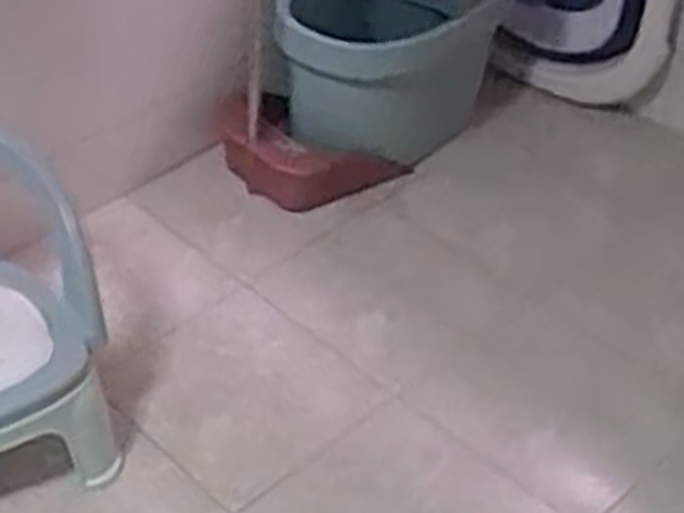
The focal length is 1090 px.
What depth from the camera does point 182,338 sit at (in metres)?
1.558

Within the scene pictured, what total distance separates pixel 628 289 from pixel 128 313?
75.8cm

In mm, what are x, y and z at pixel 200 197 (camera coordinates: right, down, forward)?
(-238, -98, 1815)

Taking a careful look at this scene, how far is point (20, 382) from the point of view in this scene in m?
1.265

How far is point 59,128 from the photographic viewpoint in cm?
182.9

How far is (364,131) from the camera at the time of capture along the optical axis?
1762 millimetres

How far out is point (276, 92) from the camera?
1802mm

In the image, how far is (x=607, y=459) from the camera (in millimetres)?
1511

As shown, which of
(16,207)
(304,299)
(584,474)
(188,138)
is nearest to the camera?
(16,207)

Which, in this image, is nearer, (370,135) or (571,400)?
(571,400)

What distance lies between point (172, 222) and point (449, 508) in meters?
0.662

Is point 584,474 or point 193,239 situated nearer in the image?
point 584,474

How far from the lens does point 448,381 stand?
156.2 centimetres

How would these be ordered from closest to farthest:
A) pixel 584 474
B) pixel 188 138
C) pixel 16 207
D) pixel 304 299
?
pixel 16 207
pixel 584 474
pixel 304 299
pixel 188 138

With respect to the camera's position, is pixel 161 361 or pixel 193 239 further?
pixel 193 239

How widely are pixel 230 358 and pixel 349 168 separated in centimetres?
41.4

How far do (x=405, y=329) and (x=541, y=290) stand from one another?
9.25 inches

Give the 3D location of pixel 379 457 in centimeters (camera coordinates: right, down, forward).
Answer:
(4.5, 26.3, 145.1)

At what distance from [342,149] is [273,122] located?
133 mm

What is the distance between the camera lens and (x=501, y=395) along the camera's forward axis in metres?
1.557

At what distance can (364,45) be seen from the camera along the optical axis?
1644 mm

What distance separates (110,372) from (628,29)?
1108mm

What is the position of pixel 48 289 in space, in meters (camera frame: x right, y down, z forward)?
(-0.369, 0.041, 1.337)
